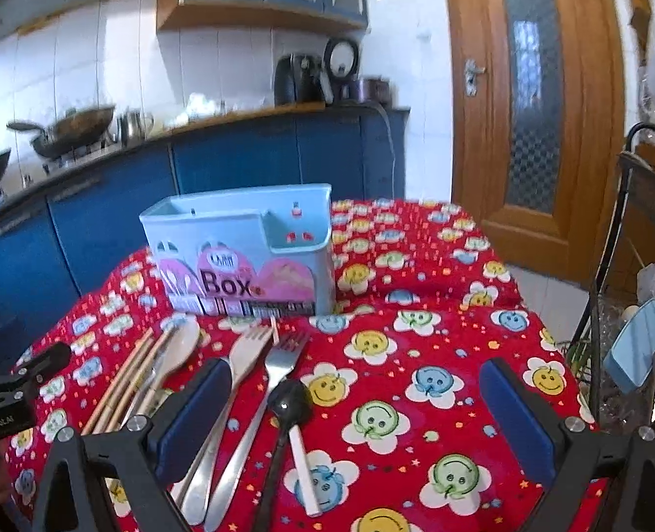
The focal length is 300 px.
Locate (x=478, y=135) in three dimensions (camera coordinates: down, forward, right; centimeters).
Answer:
(-63.5, 121.9, 71.1)

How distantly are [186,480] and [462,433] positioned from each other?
0.167 meters

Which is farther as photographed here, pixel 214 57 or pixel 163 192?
pixel 214 57

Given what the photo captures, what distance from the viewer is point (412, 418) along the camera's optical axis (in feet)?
0.534

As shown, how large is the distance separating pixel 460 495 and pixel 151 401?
0.213m

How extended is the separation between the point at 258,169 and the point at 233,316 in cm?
76.2

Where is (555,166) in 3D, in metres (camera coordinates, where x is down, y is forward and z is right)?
(-0.469, 1.027, 1.022)

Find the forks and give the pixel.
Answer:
(274, 360)

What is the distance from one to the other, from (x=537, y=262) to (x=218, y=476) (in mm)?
1591

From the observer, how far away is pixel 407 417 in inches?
6.45

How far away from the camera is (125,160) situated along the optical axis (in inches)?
24.43

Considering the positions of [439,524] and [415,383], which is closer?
[439,524]

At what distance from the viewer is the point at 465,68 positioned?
1103mm

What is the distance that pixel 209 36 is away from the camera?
102.6 centimetres

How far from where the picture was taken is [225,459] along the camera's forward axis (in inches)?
5.78

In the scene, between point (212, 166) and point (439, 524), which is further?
point (212, 166)

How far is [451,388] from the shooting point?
0.578 ft

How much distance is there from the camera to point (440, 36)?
1.109 m
